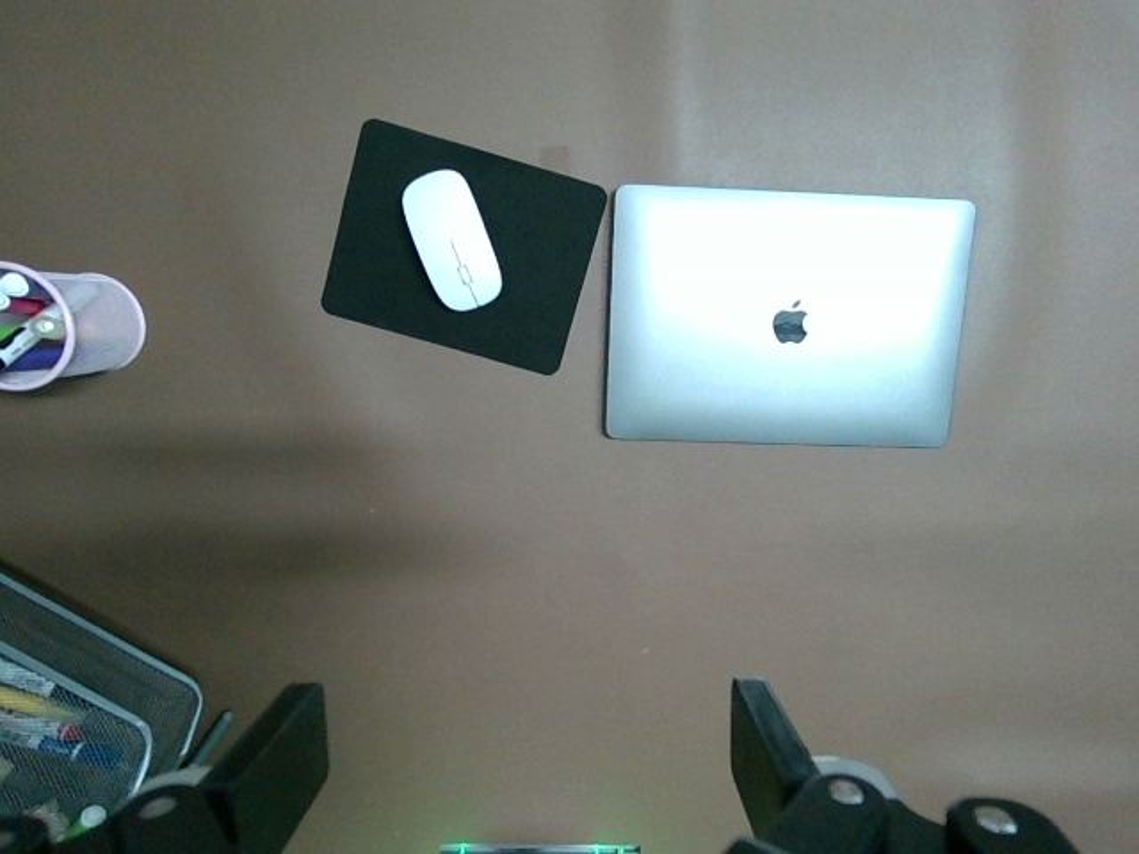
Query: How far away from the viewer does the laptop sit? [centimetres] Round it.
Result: The camera is 59 cm from the laptop.
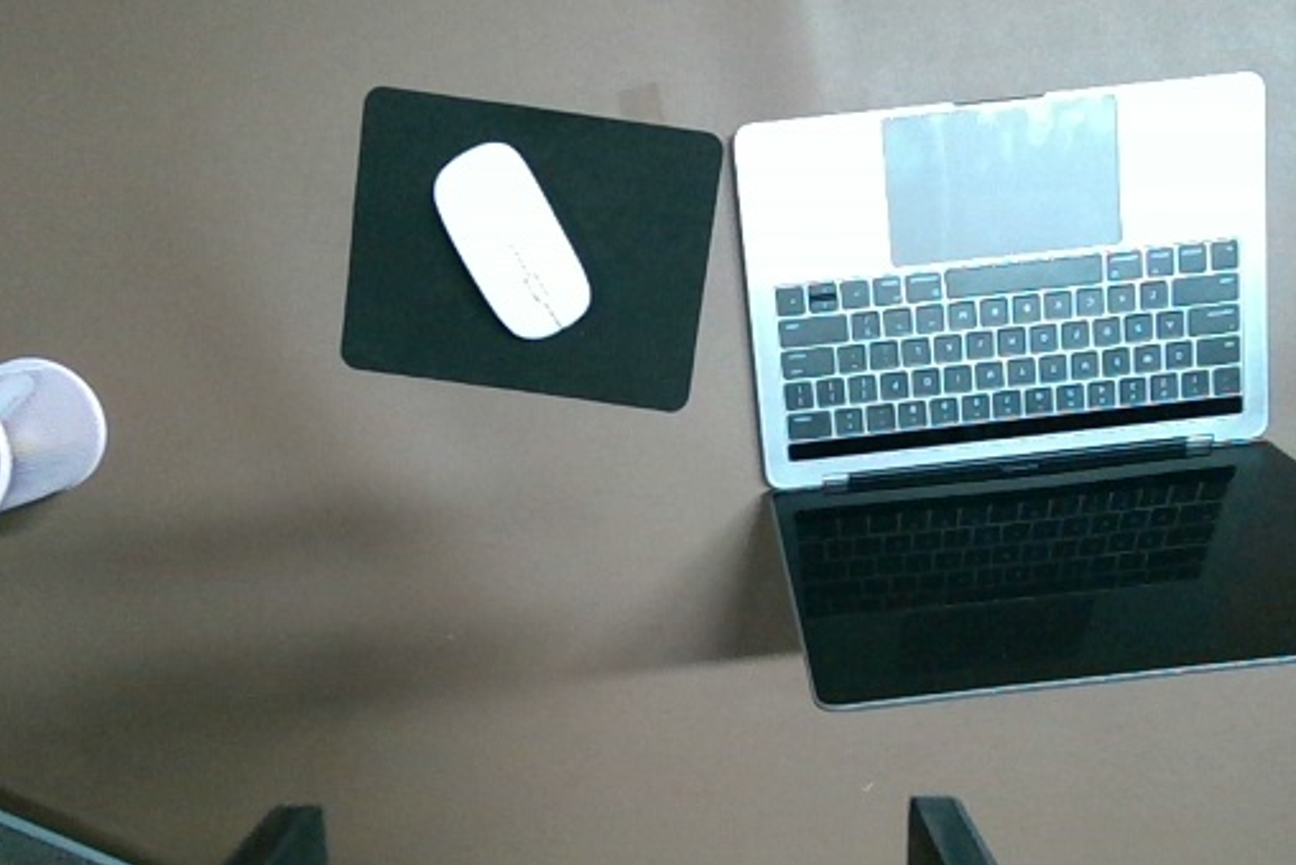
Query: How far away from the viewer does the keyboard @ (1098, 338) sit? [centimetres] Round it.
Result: The camera is 58 cm from the keyboard @ (1098, 338).
